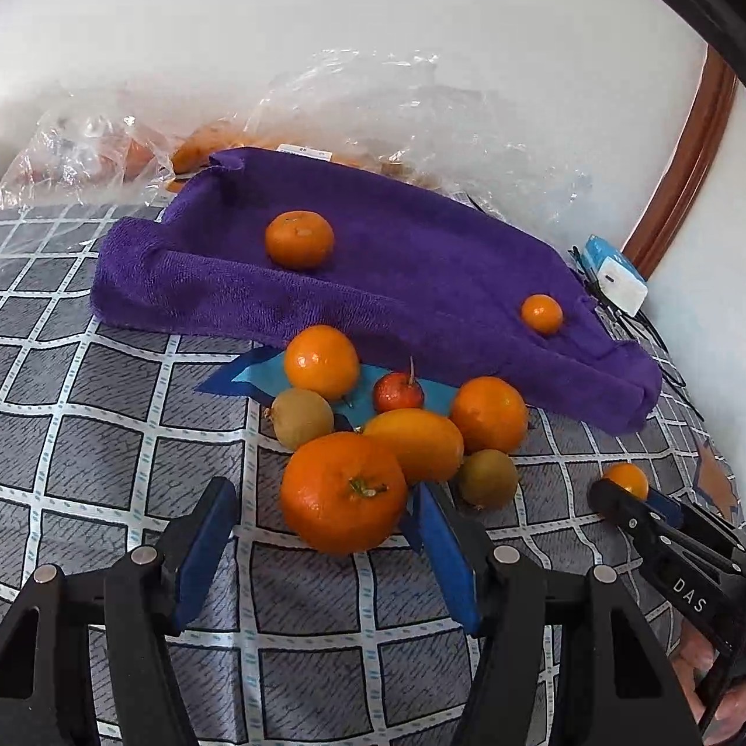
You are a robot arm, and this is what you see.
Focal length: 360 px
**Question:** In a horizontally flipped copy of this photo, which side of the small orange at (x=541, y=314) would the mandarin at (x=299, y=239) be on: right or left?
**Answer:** right

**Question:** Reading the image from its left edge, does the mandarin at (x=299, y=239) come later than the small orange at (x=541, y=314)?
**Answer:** no

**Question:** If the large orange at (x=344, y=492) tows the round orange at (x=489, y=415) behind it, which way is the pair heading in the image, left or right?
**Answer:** left

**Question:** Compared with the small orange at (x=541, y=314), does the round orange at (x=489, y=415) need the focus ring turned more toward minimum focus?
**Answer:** yes

